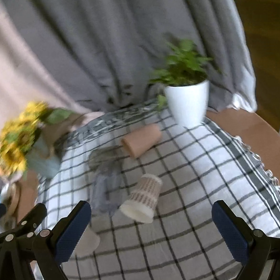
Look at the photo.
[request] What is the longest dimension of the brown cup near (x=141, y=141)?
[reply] 122mm
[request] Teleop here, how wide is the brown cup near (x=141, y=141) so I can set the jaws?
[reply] 68mm
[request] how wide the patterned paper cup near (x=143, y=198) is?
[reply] 57mm
